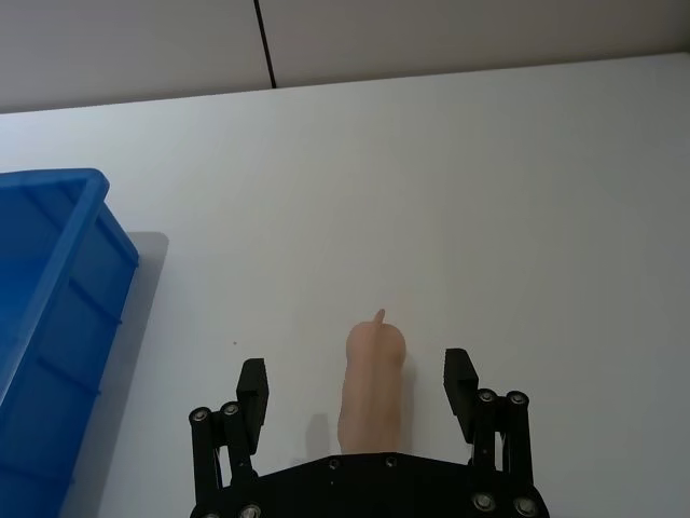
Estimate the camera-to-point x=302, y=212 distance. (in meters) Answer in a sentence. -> Point x=302, y=212 has a depth from the camera of 0.330 m.
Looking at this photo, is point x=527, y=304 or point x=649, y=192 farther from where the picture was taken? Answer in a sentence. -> Of point x=527, y=304 and point x=649, y=192, the camera is farther from point x=649, y=192.
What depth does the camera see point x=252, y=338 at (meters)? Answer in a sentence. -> Measured from the camera, point x=252, y=338 is 0.266 m away.
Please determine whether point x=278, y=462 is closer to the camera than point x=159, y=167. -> yep
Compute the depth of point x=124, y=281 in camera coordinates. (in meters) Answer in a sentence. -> The z-distance from the camera to point x=124, y=281 is 0.290 m.
